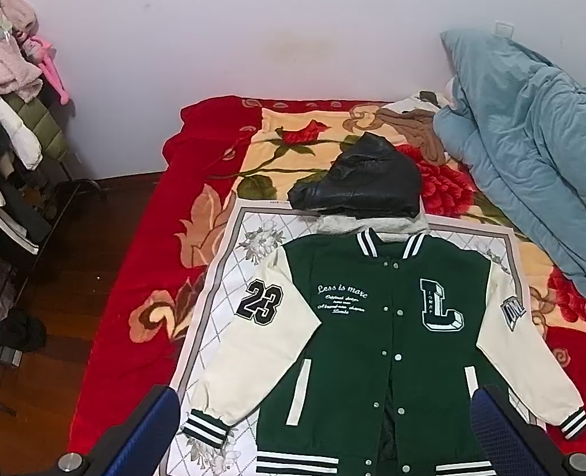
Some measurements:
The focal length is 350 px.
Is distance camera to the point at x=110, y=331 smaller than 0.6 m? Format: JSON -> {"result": false}
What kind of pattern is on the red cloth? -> Large flowers and leaves
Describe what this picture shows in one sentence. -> A green varsity jacket with cream sleeves is laid out on a bed, with a black item above it, blue bedding to the right and clothes hanging on the left.
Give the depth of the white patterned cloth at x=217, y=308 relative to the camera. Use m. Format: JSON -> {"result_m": 1.2}
